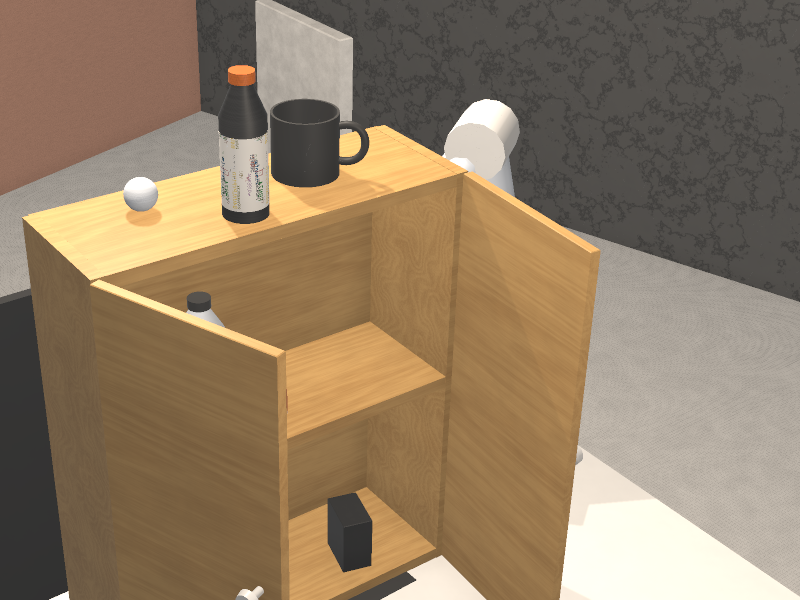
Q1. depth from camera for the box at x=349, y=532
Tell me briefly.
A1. About 6.2 ft from the camera.

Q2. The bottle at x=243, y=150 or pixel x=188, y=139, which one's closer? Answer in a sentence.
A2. The bottle at x=243, y=150 is closer.

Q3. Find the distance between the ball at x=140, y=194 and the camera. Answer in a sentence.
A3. The camera is 5.0 ft from the ball at x=140, y=194.

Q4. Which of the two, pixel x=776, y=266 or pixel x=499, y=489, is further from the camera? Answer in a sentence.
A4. That would be pixel x=776, y=266.

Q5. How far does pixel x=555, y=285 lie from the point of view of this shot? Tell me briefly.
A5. 5.1 ft or so.

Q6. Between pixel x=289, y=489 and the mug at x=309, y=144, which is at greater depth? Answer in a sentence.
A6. Pixel x=289, y=489 is the farther one.

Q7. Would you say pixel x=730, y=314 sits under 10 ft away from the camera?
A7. No.

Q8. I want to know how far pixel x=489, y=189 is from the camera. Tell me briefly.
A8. 5.3 ft, roughly.

